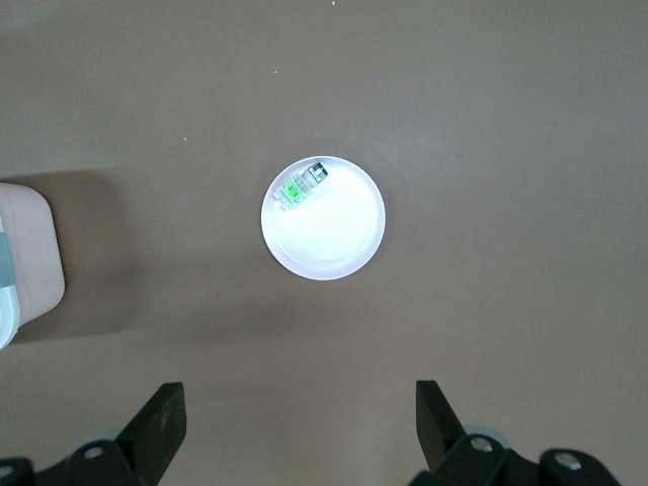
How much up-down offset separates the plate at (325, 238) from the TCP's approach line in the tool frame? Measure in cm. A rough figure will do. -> 2 centimeters up in the tool frame.
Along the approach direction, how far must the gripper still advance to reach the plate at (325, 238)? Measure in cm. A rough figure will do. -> That'd be 44 centimeters.
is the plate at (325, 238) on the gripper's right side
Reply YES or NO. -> YES
